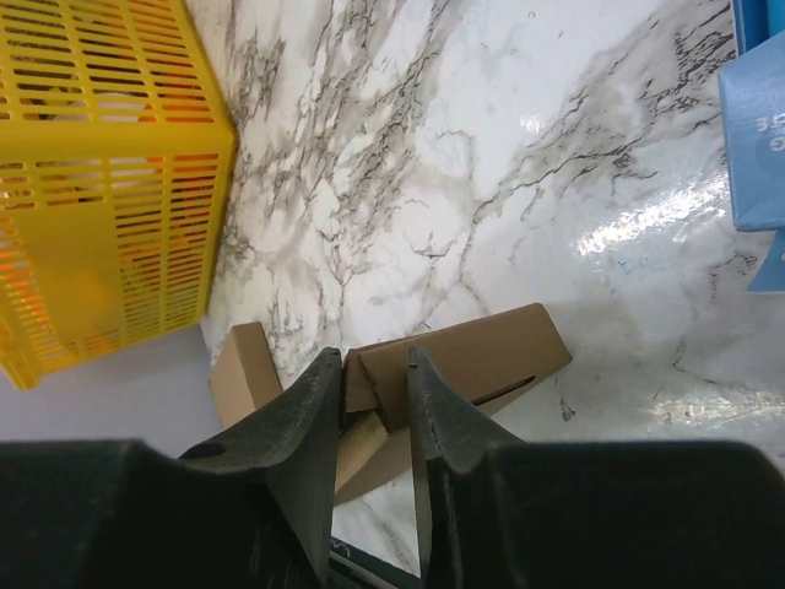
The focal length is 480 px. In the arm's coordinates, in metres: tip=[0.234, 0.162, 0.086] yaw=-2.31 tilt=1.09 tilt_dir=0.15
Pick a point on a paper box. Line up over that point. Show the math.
Paper box: at (480, 357)
Going straight down, the gripper lands at: (388, 357)
Gap right in the image ≈ 0.008 m
Gap up in the image ≈ -0.005 m
Image right, in the arm's axes = (cos(yaw), sin(yaw)) = (cos(-2.31), sin(-2.31)) = (-0.674, -0.739)
Image up, in the arm's axes = (-sin(yaw), cos(yaw)) = (0.739, -0.674)
Move = gap right × image right + gap up × image up = 0.008 × (-0.674, -0.739) + (-0.005) × (0.739, -0.674) = (-0.009, -0.003) m
Target = tip + move = (0.234, 0.162) + (-0.009, -0.003) = (0.225, 0.159) m
Length of the move = √((-0.009)² + (-0.003)²) = 0.009 m
Lined up before moving (within 0.02 m)? 0.009 < 0.02, so yes
